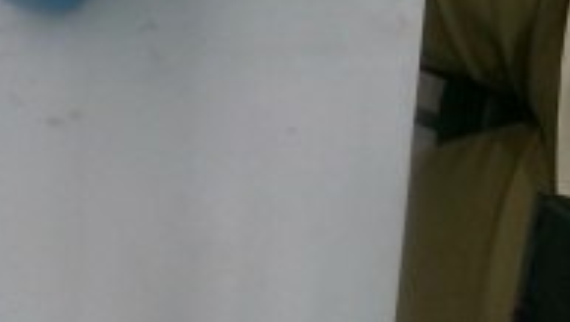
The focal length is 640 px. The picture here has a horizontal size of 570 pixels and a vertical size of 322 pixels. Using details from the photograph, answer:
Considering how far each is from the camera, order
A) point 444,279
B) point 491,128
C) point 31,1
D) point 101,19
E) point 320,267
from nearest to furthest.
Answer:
1. point 31,1
2. point 101,19
3. point 320,267
4. point 444,279
5. point 491,128

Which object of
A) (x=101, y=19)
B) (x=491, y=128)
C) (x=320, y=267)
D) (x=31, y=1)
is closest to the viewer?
(x=31, y=1)

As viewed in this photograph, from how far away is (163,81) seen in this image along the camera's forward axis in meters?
0.287

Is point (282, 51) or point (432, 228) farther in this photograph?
point (432, 228)

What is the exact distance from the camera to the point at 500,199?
416 millimetres

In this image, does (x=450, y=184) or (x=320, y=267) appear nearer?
(x=320, y=267)

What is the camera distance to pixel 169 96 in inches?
11.33

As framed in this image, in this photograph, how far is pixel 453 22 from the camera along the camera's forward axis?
1.405 feet

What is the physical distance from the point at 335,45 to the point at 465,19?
16.1 cm

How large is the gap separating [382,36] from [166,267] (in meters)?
0.142

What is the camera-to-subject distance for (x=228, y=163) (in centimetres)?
29.3

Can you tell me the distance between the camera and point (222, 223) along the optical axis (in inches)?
11.61

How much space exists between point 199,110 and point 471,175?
21.3 centimetres

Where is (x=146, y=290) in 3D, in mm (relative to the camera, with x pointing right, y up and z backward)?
(-65, -61, -293)

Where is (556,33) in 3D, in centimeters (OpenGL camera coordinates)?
(15.4, 7.4, -40.6)

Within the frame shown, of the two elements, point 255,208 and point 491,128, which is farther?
point 491,128

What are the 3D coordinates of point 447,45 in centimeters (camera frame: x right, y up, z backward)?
(10.3, 7.5, -44.6)

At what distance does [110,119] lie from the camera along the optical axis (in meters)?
0.285

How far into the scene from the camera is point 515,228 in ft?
1.326

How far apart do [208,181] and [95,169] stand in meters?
0.052

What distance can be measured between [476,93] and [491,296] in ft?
0.535

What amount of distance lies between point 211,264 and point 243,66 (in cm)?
9.2

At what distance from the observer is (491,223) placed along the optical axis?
411 millimetres
